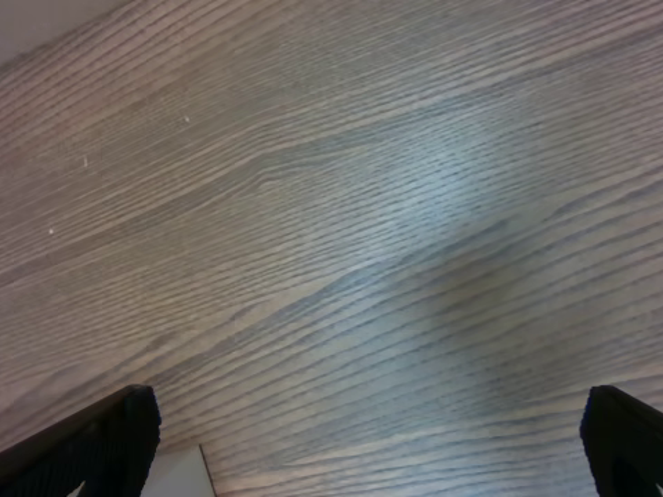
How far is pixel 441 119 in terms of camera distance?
297 mm

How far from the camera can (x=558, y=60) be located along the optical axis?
0.28 m

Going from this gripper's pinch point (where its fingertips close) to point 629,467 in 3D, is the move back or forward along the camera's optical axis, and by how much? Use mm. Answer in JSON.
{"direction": "back", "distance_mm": 19}

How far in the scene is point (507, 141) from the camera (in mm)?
287

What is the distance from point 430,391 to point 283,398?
10.7cm

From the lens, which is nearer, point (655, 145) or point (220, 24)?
point (655, 145)

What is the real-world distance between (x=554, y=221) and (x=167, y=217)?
0.28 meters

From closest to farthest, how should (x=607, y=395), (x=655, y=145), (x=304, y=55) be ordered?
(x=607, y=395)
(x=655, y=145)
(x=304, y=55)

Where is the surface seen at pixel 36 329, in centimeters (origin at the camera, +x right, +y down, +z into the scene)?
(-24.2, 6.7, 38.6)

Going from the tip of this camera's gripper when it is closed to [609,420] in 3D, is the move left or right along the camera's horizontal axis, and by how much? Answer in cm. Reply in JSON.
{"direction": "right", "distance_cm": 4.6}

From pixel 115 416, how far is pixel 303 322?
0.24 meters

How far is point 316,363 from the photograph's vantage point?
0.33 meters

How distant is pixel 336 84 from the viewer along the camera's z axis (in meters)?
0.32

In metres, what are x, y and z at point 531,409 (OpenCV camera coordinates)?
(0.133, 0.107, 0.287)

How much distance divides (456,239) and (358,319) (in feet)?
0.29

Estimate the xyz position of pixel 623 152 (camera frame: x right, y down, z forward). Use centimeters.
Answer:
(18.5, -6.1, 26.9)

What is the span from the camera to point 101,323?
0.37 m

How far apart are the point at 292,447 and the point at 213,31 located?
12.36 inches

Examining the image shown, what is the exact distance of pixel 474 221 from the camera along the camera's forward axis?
0.29m

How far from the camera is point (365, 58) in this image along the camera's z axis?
12.18 inches

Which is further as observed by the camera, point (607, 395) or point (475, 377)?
point (475, 377)

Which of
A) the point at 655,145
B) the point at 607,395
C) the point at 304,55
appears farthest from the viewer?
the point at 304,55

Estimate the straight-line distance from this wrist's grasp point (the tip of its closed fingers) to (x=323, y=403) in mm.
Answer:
242

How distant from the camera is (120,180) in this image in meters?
0.36

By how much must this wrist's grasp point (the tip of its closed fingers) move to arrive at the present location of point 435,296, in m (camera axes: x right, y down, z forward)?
(0.065, -0.002, 0.207)

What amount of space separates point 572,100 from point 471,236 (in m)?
0.11
